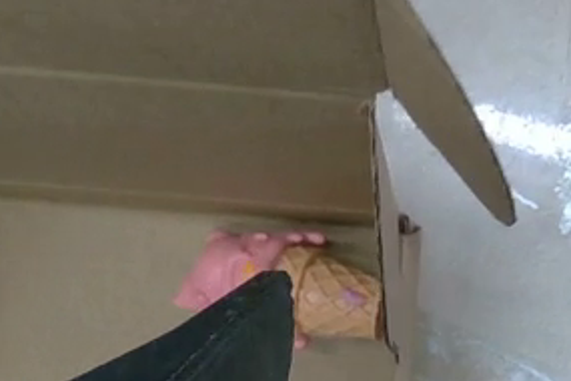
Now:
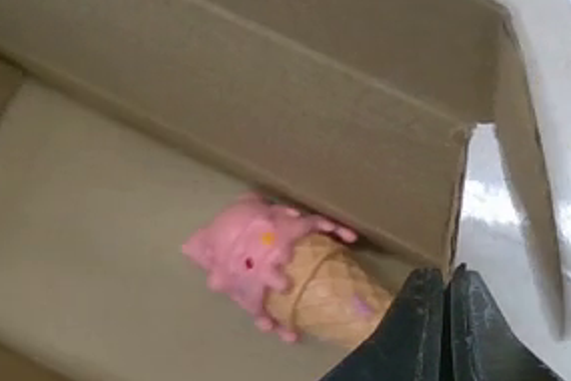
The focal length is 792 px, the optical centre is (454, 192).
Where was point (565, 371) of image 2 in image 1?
[517, 287]
